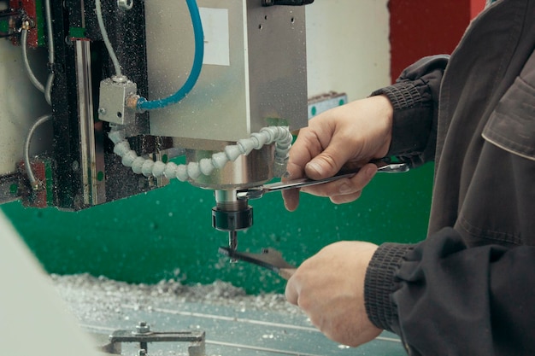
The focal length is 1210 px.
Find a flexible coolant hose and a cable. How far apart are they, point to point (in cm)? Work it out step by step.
Flexible coolant hose: pixel (204, 162), depth ≈ 162.3 cm
Cable: pixel (27, 149), depth ≈ 168.8 cm
Gap across the image ≈ 25.1 cm
Depth gap = 168.8 - 162.3 = 6.5 cm
Straight-line distance = √(gap across the image² + depth gap²) = √(25.1² + 6.5²) = 25.9 cm
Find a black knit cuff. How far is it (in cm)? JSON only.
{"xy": [383, 283], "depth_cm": 150.4}
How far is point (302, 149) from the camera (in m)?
1.960
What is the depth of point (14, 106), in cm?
167.4
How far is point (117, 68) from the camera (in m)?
1.647
